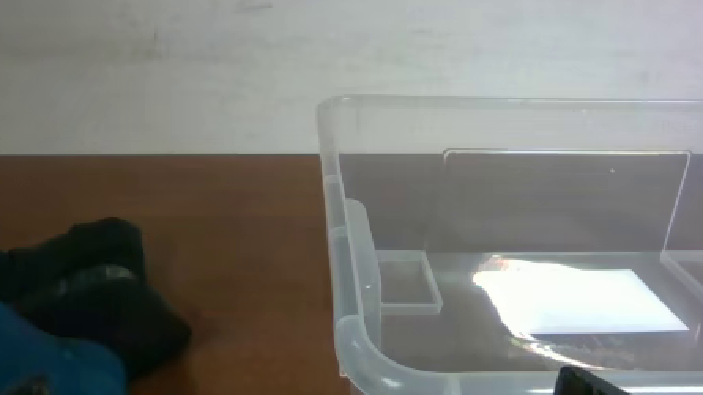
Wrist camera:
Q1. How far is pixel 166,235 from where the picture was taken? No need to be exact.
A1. 45 cm.

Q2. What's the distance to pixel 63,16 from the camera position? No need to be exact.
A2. 53 cm.

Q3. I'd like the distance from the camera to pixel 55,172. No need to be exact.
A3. 55 cm.

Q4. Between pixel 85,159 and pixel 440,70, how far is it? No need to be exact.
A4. 43 cm.

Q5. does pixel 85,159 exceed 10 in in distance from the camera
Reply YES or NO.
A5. YES.

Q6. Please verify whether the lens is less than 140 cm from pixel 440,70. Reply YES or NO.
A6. YES.

